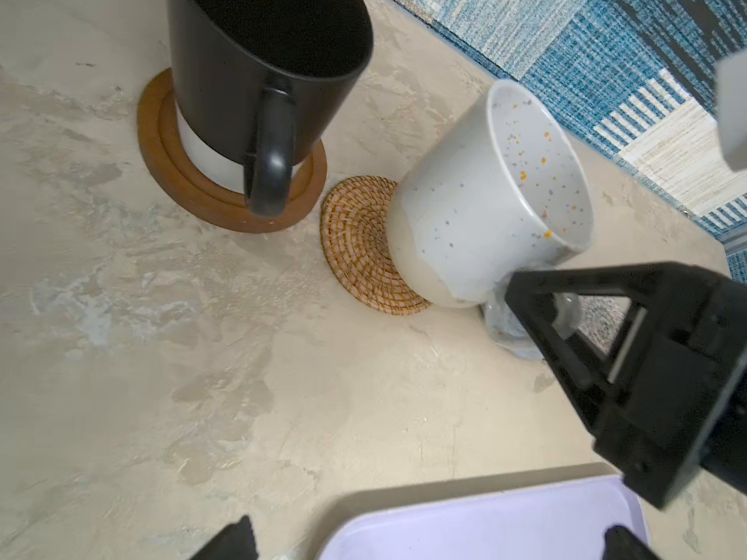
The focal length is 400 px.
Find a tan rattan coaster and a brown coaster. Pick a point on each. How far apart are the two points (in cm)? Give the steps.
Tan rattan coaster: at (361, 244), depth ≈ 28.6 cm
Brown coaster: at (171, 158), depth ≈ 22.3 cm
Gap in the image plane ≈ 10.2 cm
Depth gap = 28.6 − 22.3 = 6.3 cm
Straight-line distance = √(gap in the image plane² + depth gap²) = √(10.2² + 6.3²) = 12.0 cm
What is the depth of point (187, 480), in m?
0.194
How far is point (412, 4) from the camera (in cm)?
43.3
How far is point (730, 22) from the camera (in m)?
0.449
